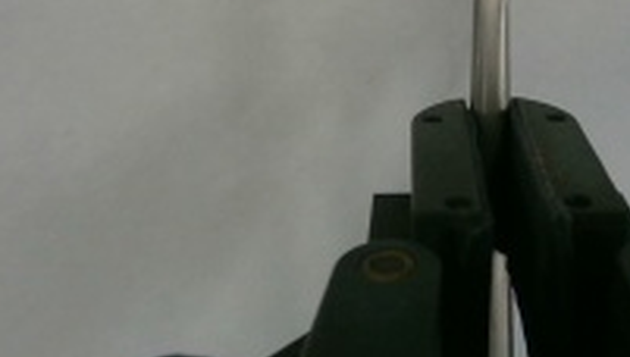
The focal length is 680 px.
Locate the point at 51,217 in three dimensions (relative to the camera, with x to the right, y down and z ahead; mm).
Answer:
(-50, 7, 143)

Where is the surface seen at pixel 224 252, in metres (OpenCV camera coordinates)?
(-0.018, 0.015, 0.147)

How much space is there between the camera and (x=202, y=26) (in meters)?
0.140

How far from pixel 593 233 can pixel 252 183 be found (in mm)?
91

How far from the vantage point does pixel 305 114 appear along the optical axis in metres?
0.145

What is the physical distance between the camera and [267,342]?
0.151m

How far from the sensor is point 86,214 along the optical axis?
0.144 meters

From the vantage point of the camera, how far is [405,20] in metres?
0.143

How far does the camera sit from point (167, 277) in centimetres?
14.7

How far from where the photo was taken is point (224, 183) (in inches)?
5.72

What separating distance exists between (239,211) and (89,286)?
0.105 ft

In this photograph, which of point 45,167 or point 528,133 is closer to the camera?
point 528,133

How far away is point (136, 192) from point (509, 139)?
83 mm

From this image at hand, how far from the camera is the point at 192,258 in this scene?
147mm

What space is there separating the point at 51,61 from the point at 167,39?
2.1 centimetres

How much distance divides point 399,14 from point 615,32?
2.06 inches

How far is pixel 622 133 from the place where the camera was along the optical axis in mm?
152

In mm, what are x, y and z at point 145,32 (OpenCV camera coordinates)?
(-33, -29, 139)

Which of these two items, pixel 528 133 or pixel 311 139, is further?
pixel 311 139

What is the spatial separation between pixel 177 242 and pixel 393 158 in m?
0.047

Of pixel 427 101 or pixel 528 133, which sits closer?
pixel 528 133
